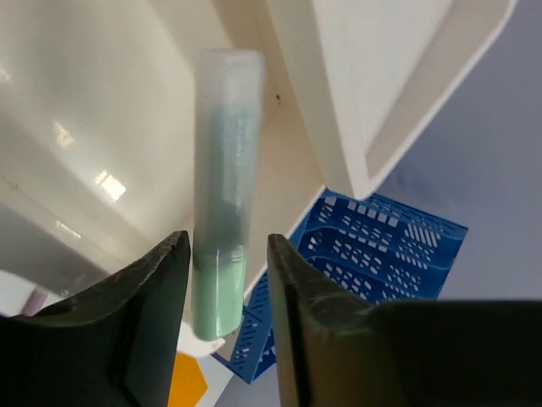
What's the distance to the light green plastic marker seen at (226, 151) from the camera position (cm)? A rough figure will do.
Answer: 12cm.
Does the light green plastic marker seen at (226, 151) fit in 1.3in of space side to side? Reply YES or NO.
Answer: YES.
